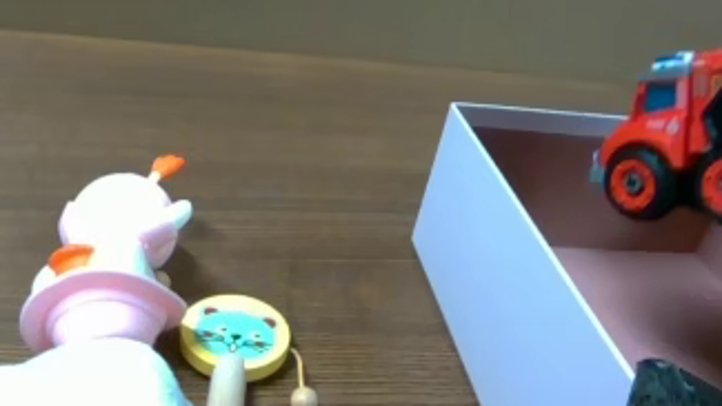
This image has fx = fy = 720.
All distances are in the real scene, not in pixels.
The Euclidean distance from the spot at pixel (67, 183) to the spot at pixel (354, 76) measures 0.278 metres.
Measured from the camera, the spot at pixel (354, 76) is 0.610 metres away.
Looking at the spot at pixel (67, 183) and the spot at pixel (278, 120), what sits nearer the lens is the spot at pixel (67, 183).
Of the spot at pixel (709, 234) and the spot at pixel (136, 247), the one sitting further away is the spot at pixel (709, 234).
